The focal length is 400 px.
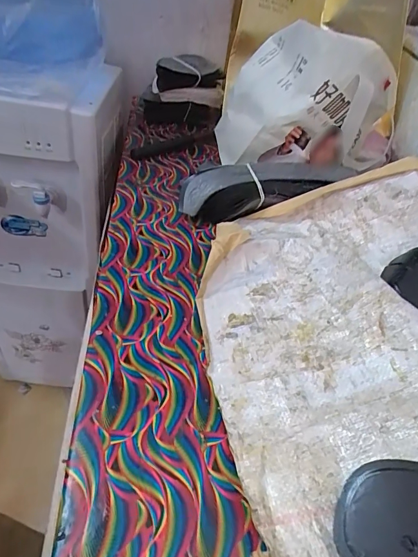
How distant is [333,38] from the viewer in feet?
1.946

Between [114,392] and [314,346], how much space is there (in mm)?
213

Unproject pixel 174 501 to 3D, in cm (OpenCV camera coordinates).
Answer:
(-2.7, 17.2, 31.0)

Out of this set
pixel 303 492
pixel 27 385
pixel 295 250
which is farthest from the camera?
pixel 27 385

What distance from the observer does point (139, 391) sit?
370mm

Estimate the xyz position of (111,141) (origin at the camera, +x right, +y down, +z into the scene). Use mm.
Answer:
(-176, -248, 726)

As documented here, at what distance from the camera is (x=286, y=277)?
509 millimetres

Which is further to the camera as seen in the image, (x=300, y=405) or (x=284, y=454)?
(x=300, y=405)

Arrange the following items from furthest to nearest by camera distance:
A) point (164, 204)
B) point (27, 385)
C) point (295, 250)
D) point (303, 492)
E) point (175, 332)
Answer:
1. point (27, 385)
2. point (164, 204)
3. point (295, 250)
4. point (175, 332)
5. point (303, 492)

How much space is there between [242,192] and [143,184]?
163mm

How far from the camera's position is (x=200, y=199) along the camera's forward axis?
0.560 meters

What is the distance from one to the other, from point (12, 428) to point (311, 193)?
38.53 inches

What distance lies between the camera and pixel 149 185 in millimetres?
634

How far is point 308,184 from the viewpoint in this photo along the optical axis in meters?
0.605

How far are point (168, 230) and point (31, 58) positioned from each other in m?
0.299

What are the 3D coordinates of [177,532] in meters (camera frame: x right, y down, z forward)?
(-0.023, 0.187, 0.295)

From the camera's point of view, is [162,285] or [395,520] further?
[162,285]

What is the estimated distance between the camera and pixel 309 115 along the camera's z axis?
612 millimetres

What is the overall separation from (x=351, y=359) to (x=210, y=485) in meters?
0.192

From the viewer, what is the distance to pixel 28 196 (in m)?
0.700

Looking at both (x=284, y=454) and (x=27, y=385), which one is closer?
(x=284, y=454)

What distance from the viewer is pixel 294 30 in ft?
2.071

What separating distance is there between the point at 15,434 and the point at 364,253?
995 millimetres
